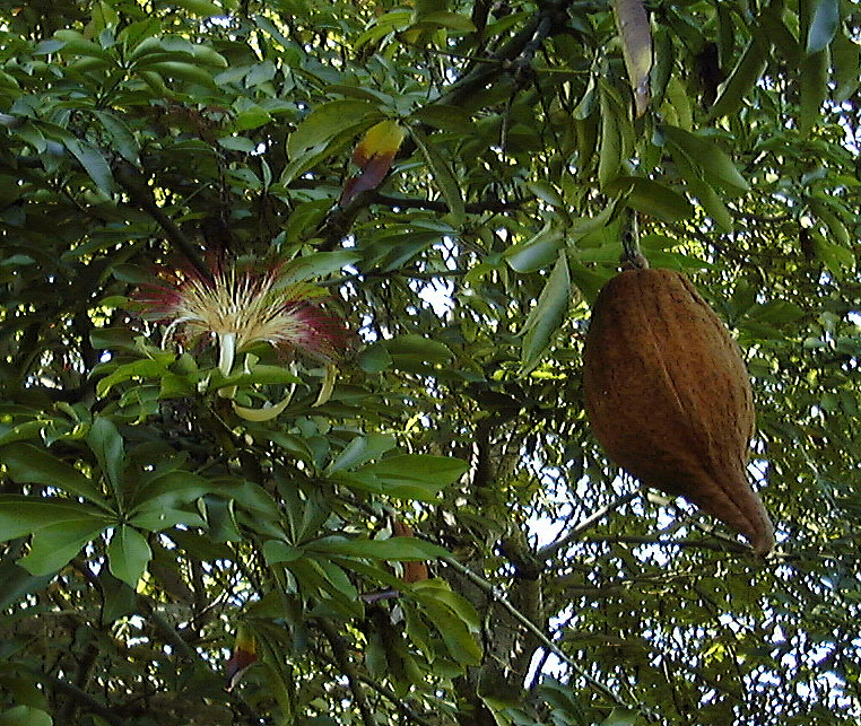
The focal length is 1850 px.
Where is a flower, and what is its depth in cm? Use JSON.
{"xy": [243, 311], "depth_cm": 145.8}
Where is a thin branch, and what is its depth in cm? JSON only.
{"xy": [539, 633], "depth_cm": 178.3}
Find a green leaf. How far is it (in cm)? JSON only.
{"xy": [379, 549], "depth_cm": 145.7}
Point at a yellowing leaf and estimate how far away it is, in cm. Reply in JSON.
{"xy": [373, 158], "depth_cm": 146.5}
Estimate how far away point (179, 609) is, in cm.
225.1
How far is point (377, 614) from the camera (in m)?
1.788
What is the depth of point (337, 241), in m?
1.608
